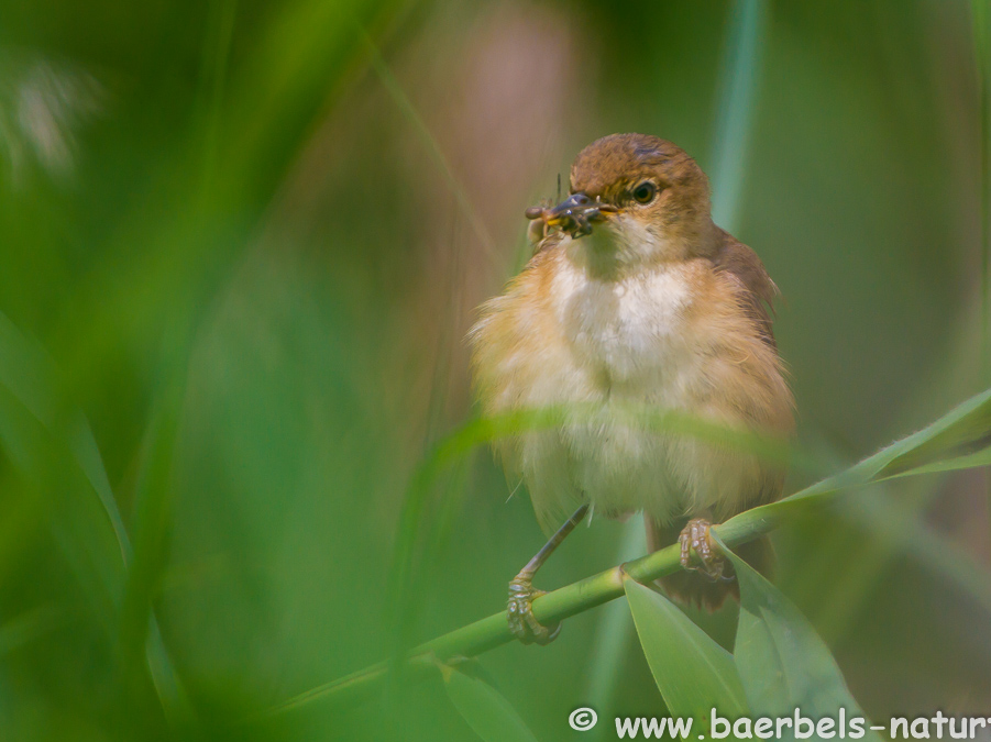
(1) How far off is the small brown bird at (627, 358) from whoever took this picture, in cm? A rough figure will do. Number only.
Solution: 22
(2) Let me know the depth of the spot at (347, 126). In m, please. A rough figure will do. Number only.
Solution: 0.24
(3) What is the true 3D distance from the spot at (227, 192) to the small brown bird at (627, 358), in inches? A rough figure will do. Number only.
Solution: 4
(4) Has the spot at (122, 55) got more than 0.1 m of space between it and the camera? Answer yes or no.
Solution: yes
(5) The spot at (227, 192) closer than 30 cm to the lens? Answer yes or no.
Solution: yes
